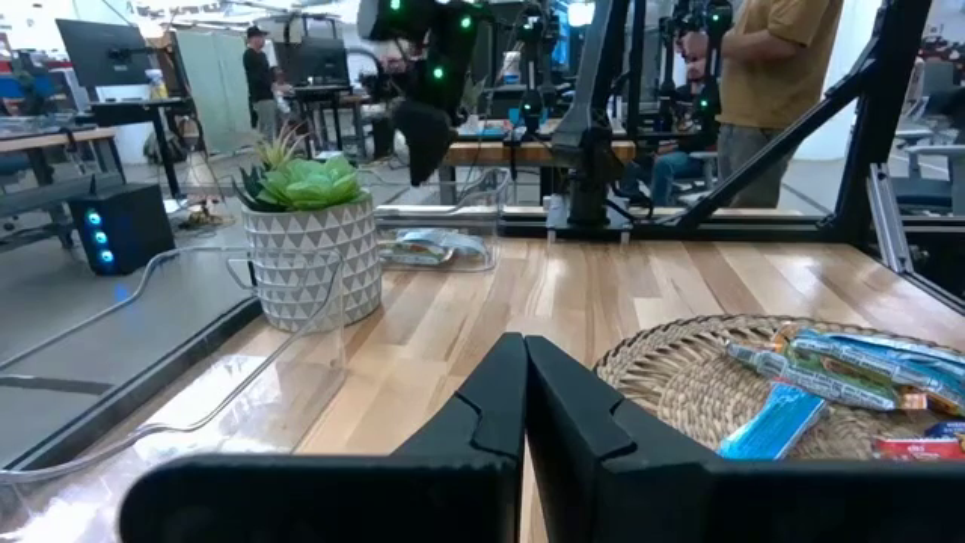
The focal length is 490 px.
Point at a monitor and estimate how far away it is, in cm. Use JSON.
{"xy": [109, 53], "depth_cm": 367.1}
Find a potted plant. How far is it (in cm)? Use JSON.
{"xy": [309, 208], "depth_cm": 46.8}
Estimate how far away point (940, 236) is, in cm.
66.9
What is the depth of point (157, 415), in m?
0.38
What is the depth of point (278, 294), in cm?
49.1
